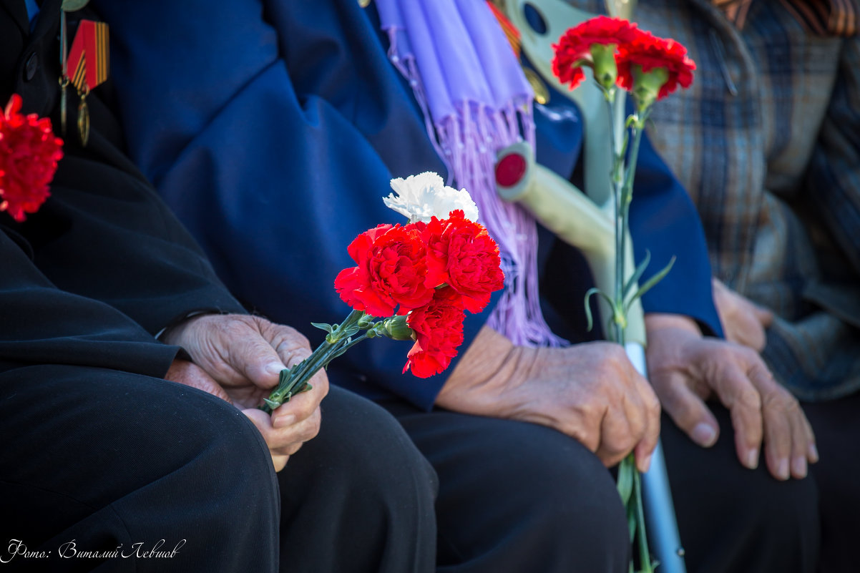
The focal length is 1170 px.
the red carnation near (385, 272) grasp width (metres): 0.066
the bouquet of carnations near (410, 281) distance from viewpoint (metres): 0.793
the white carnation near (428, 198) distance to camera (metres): 0.821
